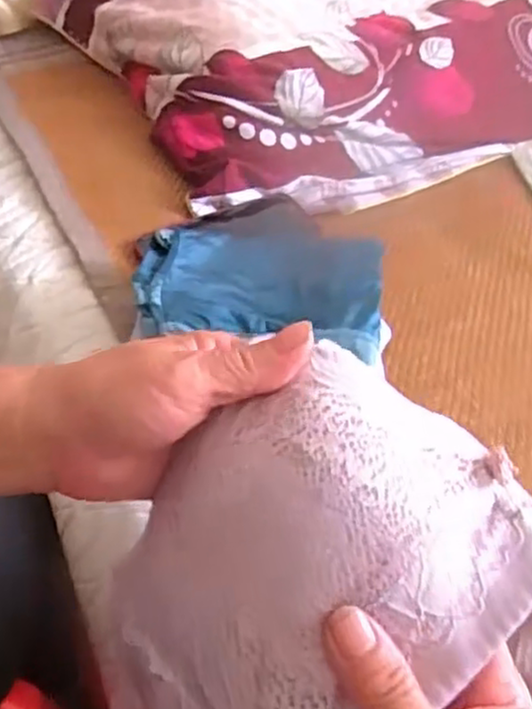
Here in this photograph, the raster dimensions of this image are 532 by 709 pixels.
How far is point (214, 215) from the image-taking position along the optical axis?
0.660 meters

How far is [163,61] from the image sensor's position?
0.725m

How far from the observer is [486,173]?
0.717 m

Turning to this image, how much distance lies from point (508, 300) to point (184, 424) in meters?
0.414

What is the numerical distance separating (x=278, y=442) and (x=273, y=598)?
54mm

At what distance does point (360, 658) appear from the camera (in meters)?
0.241

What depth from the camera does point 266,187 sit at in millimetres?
668

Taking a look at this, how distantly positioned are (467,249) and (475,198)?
7.9 cm

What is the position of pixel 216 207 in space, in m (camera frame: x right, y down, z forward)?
(-0.048, -0.137, 0.657)

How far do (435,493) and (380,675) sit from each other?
0.209ft

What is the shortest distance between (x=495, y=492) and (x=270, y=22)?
0.591 metres

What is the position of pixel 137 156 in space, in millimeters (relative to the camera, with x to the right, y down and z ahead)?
(-127, -195, 692)

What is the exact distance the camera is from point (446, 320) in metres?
0.587

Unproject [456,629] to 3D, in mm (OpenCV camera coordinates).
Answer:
(65, 95, 251)

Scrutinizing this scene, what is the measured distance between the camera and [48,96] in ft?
2.464

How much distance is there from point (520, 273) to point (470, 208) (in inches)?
3.50

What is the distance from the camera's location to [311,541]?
245 millimetres

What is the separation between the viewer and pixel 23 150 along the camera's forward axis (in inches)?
26.74
